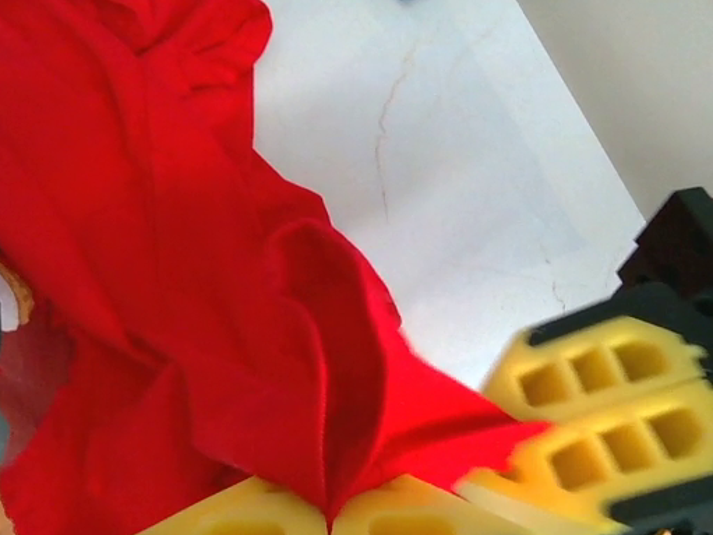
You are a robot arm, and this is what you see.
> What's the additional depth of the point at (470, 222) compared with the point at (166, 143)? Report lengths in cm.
17.8
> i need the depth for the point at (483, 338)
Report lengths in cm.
42.6
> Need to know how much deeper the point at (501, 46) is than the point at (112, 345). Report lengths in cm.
31.2
